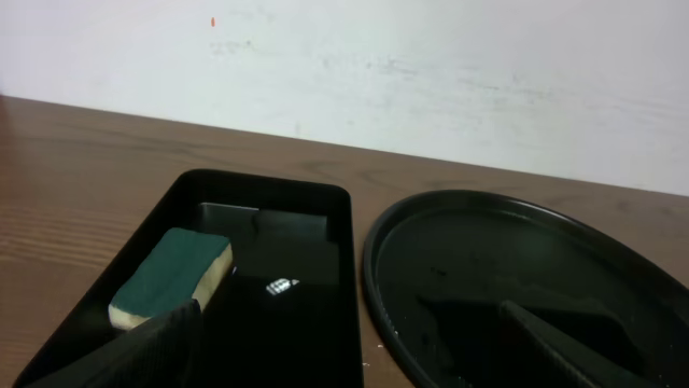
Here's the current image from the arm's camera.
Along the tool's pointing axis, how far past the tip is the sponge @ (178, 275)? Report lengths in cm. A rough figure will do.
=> Around 15 centimeters forward.
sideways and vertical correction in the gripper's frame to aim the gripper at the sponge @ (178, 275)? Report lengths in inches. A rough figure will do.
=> You'd move 5 inches left and 4 inches down.
